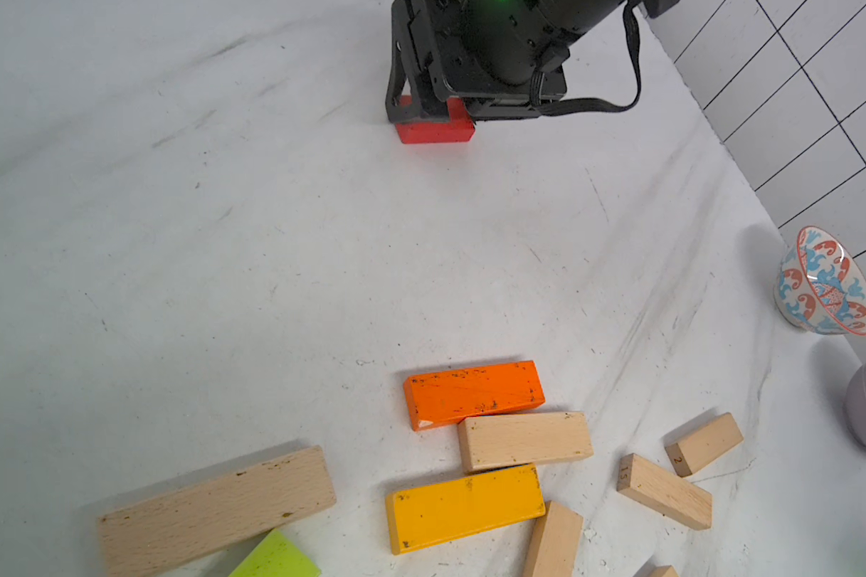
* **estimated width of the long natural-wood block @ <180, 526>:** 1.1 inches
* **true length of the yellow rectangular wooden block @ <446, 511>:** 3.6 inches
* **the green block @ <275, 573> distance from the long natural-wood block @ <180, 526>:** 1.7 inches
